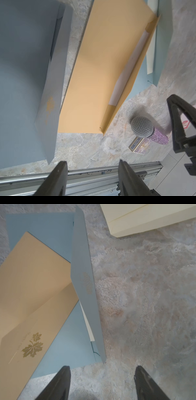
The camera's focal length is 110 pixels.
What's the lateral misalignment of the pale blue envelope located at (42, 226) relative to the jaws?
left: 9.1cm
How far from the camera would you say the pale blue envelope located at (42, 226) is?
16.7cm
